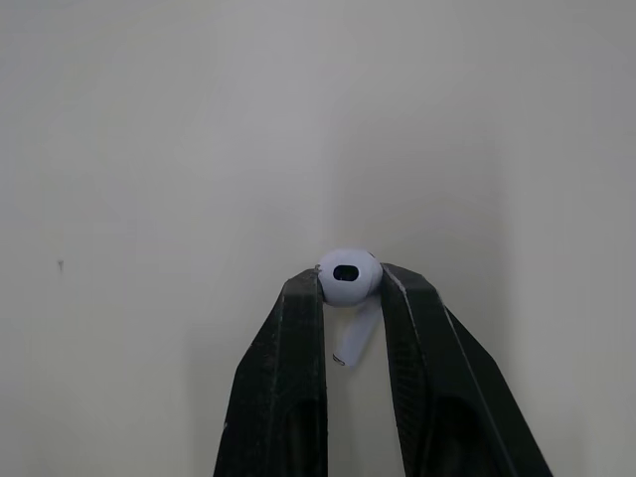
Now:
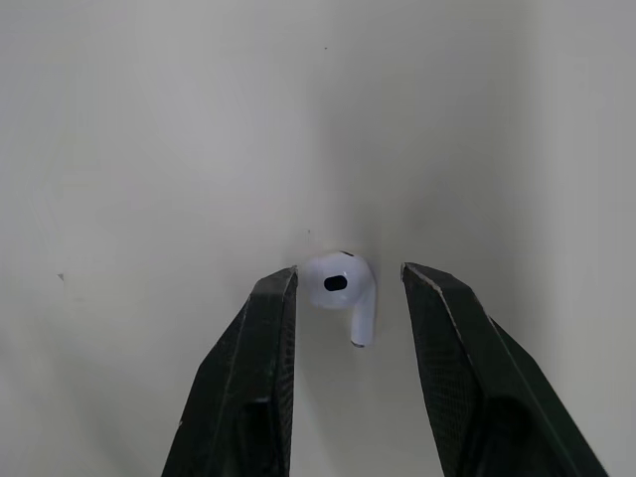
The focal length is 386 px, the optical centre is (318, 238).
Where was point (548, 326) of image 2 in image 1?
[561, 444]
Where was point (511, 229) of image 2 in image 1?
[526, 315]
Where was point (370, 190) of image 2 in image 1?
[390, 242]
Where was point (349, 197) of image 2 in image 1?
[369, 244]
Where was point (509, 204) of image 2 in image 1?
[526, 288]
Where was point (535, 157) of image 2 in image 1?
[553, 246]
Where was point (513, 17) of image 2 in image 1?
[539, 118]
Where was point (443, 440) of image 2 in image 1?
on the gripper
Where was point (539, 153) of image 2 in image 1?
[557, 243]
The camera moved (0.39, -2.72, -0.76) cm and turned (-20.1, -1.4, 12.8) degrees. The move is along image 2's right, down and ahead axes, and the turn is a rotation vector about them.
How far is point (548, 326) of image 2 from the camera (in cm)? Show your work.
Match in image 1: (561, 444)
Lens distortion: small
Corrected for the turn = (561, 444) rotated by (20.1, 1.4, -12.8) degrees = (574, 242)
Disparity in y = 242 - 326 = -84 px
Pixels from centre = 242 - 238 = 4 px
Depth = (focal length * move down - pixels from centre * move ahead) / disparity = (386 * (-2.72) - 4 * (-0.76)) / (-84) = (-1049.92 - (-3.04)) / (-84) = -1046.88 / (-84) = 12.5 cm
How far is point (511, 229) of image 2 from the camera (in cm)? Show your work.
Match in image 1: (526, 315)
Lens distortion: small
Corrected for the turn = (526, 315) rotated by (20.1, 1.4, -12.8) degrees = (538, 129)
Disparity in y = 129 - 229 = -100 px
Pixels from centre = 129 - 238 = -109 px
Depth = (focal length * move down - pixels from centre * move ahead) / disparity = (386 * (-2.72) - (-109) * (-0.76)) / (-100) = (-1049.92 - 82.84) / (-100) = -1132.76 / (-100) = 11.3 cm
